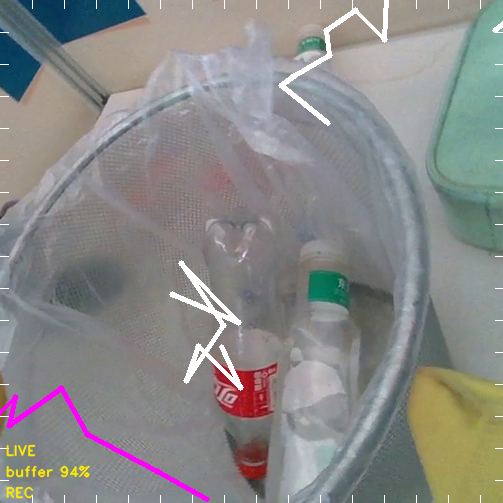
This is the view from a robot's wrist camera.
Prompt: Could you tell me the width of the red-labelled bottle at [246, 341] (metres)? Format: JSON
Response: {"estimate_m": 0.057}

